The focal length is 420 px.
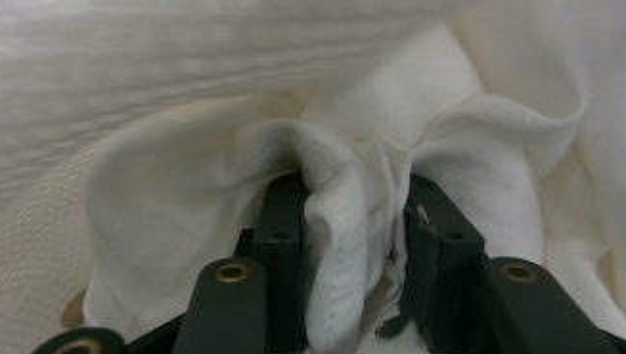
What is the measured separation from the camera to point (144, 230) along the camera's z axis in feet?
0.363

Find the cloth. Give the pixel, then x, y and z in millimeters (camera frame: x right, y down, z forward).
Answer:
[341, 236], at (6, 12, 81)

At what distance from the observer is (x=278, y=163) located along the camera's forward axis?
0.378 feet

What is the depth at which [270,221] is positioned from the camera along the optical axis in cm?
8.6

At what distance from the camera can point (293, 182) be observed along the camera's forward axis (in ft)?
0.357

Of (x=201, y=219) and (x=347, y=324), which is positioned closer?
(x=347, y=324)

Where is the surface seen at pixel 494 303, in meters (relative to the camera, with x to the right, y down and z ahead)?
(0.029, 0.020, 0.067)

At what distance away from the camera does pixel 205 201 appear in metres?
0.117

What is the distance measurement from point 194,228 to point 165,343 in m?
0.048

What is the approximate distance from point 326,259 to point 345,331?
0.050 feet

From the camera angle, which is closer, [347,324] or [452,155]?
[347,324]

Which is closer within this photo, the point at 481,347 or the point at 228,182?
the point at 481,347

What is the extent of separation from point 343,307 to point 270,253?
0.018m

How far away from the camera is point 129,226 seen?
109 mm

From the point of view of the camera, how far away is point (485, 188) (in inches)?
4.67

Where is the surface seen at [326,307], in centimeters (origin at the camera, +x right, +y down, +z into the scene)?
(0.3, 2.5, 8.1)

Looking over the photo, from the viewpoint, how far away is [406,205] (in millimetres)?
94

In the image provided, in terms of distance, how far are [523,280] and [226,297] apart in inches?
1.99
